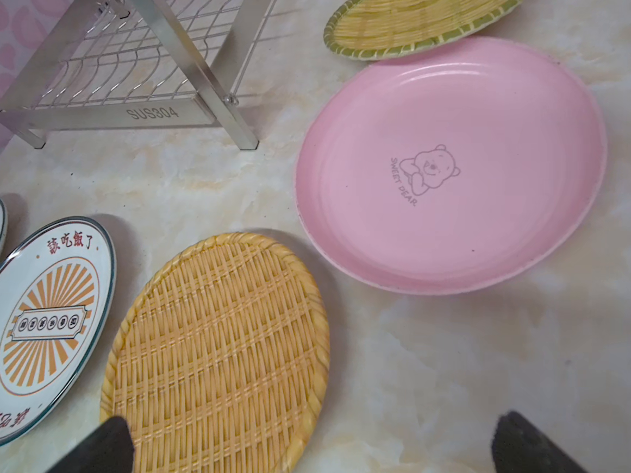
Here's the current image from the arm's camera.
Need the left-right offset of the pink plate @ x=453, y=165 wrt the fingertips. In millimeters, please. 103 millimeters right.
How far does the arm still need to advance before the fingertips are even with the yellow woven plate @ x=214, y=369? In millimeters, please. 127 millimeters.
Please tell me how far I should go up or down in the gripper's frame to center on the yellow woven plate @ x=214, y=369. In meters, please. 0.112 meters down.
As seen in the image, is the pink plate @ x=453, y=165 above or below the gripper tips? Above.
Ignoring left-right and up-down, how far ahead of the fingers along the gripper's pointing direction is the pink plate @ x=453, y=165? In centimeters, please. 19.5 centimeters.
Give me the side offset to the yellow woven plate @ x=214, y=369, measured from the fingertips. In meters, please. 0.069 meters left.
